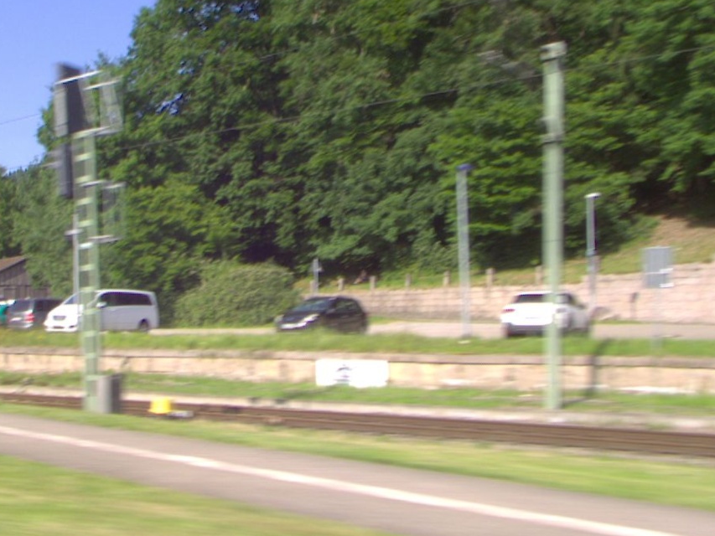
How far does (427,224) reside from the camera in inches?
2111

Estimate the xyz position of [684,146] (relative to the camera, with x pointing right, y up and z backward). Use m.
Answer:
(14.38, 5.13, -41.14)

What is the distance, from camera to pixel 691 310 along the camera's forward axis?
39702 mm

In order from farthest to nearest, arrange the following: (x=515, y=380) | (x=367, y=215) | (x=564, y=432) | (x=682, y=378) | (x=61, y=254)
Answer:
(x=367, y=215) → (x=61, y=254) → (x=515, y=380) → (x=682, y=378) → (x=564, y=432)

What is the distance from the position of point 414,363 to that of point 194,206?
3205 centimetres

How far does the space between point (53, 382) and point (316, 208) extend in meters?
35.3

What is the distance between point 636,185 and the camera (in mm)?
54342

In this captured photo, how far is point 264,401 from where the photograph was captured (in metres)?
20.2

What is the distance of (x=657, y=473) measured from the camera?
10210 mm

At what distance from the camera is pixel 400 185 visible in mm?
54196

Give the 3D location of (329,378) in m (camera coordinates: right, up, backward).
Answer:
(-0.82, -3.05, -23.71)

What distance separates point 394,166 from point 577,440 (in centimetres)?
4090

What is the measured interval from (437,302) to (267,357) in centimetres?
2588

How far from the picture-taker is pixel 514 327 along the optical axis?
23498 mm

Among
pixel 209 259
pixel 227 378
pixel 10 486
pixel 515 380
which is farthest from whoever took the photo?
pixel 209 259

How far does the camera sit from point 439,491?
7.58 meters

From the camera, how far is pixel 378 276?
60.1m

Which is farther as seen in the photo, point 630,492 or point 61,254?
point 61,254

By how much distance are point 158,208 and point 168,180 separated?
10024 mm

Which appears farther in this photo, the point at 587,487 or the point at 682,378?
the point at 682,378

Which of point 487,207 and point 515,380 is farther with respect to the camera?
point 487,207

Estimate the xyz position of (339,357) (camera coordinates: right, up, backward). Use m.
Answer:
(-0.53, -2.44, -23.58)

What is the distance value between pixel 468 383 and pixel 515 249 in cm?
2808
